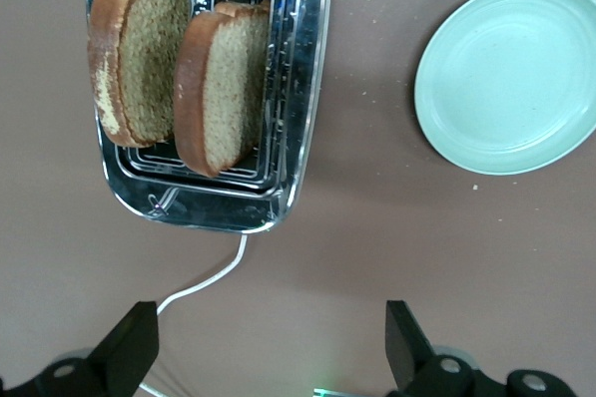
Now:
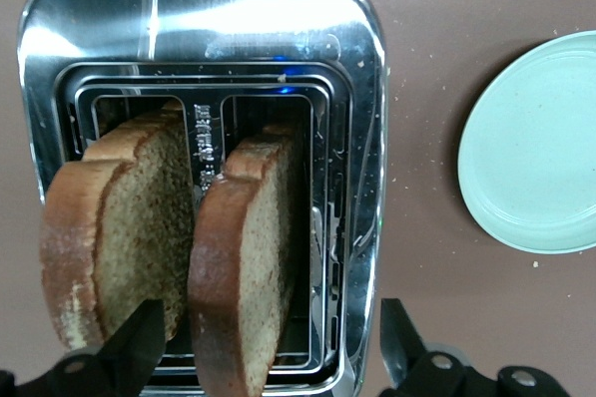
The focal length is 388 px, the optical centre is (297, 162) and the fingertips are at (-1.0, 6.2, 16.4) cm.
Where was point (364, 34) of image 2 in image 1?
out of view
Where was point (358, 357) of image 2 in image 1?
[292, 178]
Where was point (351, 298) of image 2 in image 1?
[290, 125]
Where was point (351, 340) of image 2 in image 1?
[290, 158]
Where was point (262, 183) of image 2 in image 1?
[234, 20]
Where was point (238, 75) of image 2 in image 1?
out of view
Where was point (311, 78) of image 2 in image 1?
out of view
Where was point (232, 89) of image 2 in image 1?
out of view
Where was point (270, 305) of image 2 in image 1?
[232, 118]
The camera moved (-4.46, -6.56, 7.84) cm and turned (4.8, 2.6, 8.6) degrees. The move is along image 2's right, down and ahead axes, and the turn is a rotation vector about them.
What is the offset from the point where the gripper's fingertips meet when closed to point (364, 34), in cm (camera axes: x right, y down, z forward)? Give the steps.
Same point in image 1: out of view, so can't triangulate
Depth ≈ 14.8 cm
Right of the camera = (x - centre x) * depth / focal length = (364 - 297) * 14.8 / 388 = 2.6 cm
Down from the camera = (y - centre y) * depth / focal length = (34 - 162) * 14.8 / 388 = -4.9 cm
From the fingertips = (right, down, depth) - fingertips = (2.6, -4.9, 14.8) - (-1.0, 6.2, 16.4) = (3.6, -11.1, -1.6) cm
Would closing now pinch that exact spot? no
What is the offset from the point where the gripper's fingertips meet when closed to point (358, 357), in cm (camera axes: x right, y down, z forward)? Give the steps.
Same point in image 1: (292, 178)
Lens distortion: small
Without the rotation = (292, 178) rotated by (-4.8, -2.6, -8.6) degrees = (279, 213)
Disparity in y = 213 - 357 = -144 px
Pixels from centre = 213 - 162 = 51 px
Depth = (focal length * move down - pixels from centre * move ahead) / disparity = (388 * (-6.56) - 51 * 7.84) / (-144) = (-2545.28 - 399.84) / (-144) = -2945.12 / (-144) = 20.5 cm
Right of the camera = (x - centre x) * depth / focal length = (358 - 297) * 20.5 / 388 = 3.2 cm
Down from the camera = (y - centre y) * depth / focal length = (357 - 162) * 20.5 / 388 = 10.3 cm
From the fingertips = (right, down, depth) - fingertips = (3.2, 10.3, 20.5) - (-1.0, 6.2, 16.4) = (4.2, 4.1, 4.1) cm
Would closing now pinch that exact spot? no
